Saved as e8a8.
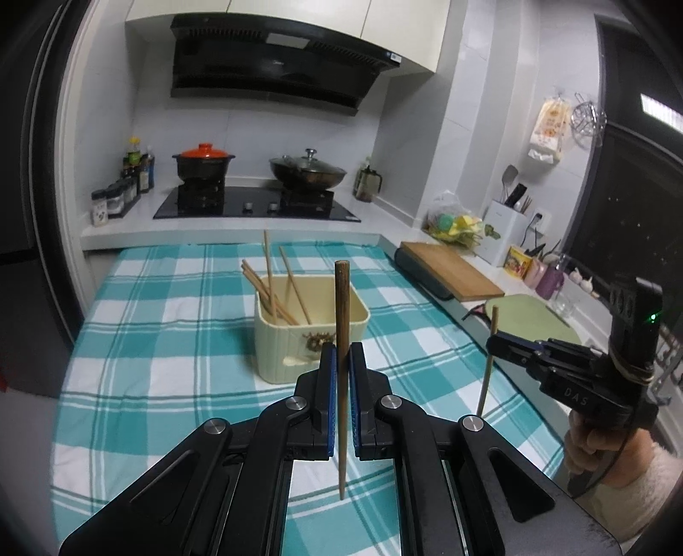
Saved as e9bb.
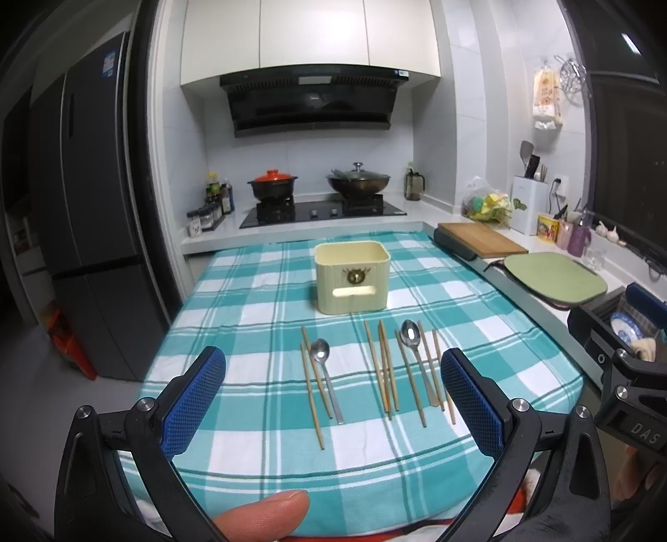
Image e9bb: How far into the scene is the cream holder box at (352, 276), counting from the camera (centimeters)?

53.3 cm

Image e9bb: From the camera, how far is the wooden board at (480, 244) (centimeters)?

71.3 cm

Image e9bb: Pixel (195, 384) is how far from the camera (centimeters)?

8.0 cm

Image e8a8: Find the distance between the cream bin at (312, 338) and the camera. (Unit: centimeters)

35.0 cm

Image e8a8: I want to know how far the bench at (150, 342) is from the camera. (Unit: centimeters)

37.3 cm

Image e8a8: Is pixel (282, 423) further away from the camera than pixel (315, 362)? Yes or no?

No

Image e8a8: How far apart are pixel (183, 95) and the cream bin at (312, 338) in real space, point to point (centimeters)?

117.7 cm

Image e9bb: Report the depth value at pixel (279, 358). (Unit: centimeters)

45.4 cm

